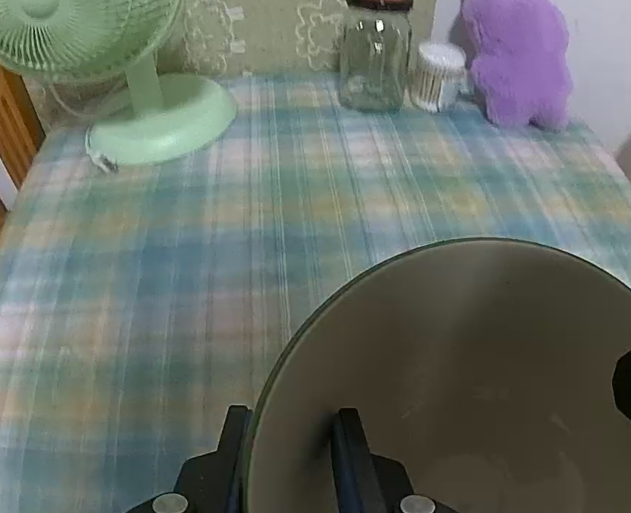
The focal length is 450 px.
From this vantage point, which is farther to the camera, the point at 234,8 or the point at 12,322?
the point at 234,8

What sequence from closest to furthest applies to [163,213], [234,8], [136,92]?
[163,213], [136,92], [234,8]

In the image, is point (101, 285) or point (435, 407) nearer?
point (435, 407)

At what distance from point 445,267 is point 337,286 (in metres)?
0.218

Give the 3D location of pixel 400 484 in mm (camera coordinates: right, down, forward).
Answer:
(17, 44, 79)

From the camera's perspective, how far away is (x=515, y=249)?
0.116 m

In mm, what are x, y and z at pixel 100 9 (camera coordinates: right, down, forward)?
(-153, -186, 268)

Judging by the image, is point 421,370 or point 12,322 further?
point 12,322

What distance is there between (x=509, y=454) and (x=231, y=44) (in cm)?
54.0

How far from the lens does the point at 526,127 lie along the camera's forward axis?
19.53 inches

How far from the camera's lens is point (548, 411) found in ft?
0.412

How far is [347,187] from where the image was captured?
40.7cm

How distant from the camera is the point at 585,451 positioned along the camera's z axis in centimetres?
11.6

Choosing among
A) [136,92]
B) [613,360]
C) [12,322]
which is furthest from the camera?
[136,92]

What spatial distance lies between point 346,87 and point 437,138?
113 mm

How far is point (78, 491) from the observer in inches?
8.89

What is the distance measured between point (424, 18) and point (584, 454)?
0.546m

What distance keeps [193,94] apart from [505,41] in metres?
0.360

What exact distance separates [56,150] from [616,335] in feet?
1.762

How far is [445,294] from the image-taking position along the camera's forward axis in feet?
0.395

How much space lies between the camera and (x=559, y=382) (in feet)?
0.404

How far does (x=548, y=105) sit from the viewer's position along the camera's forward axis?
1.513 ft

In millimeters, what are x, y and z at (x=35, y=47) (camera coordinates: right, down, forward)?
(-219, -175, 283)
